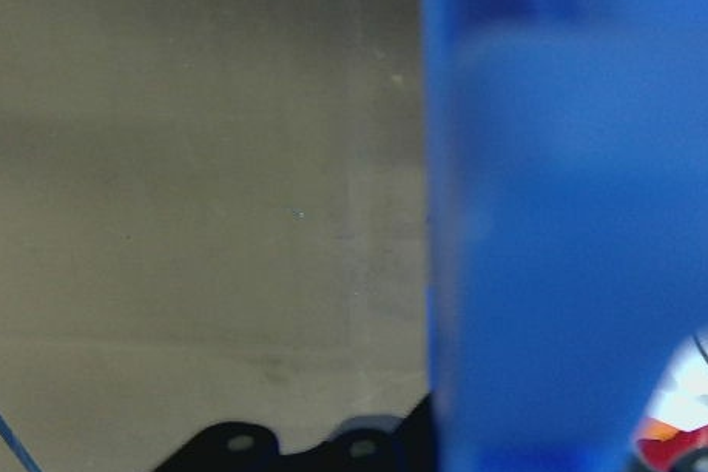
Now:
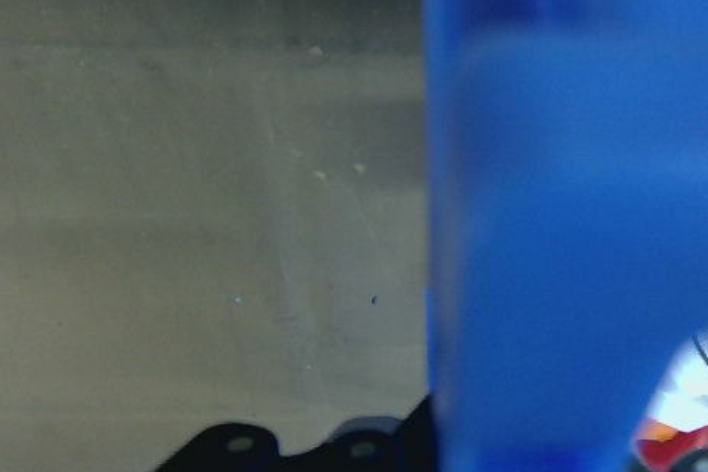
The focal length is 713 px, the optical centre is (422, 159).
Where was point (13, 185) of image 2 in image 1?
[115, 80]
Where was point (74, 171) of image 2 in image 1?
[175, 67]
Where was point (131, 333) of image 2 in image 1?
[195, 250]
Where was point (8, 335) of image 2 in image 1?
[77, 248]
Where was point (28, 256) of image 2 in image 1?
[114, 159]
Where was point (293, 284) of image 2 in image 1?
[356, 198]
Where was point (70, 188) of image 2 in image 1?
[167, 85]
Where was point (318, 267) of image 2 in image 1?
[382, 180]
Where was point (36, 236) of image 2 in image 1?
[125, 137]
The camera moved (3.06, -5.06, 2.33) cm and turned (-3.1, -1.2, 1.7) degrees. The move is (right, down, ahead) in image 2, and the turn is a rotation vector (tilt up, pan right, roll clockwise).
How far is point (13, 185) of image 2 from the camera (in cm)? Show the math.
Match in image 1: (115, 80)
Lens distortion: small
Corrected for the turn = (115, 80) rotated by (3.1, 1.2, -1.7) degrees = (128, 50)
Disparity in y = 50 - 185 = -135 px
Pixels from centre = 50 - 159 = -109 px
Depth = (focal length * move down - pixels from centre * move ahead) / disparity = (713 * (-5.06) - (-109) * 2.33) / (-135) = (-3607.78 - (-253.97)) / (-135) = -3353.81 / (-135) = 24.8 cm
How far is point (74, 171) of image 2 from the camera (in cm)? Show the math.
Match in image 1: (175, 67)
Lens distortion: small
Corrected for the turn = (175, 67) rotated by (3.1, 1.2, -1.7) degrees = (186, 35)
Disparity in y = 35 - 171 = -136 px
Pixels from centre = 35 - 159 = -124 px
Depth = (focal length * move down - pixels from centre * move ahead) / disparity = (713 * (-5.06) - (-124) * 2.33) / (-136) = (-3607.78 - (-288.92)) / (-136) = -3318.86 / (-136) = 24.4 cm
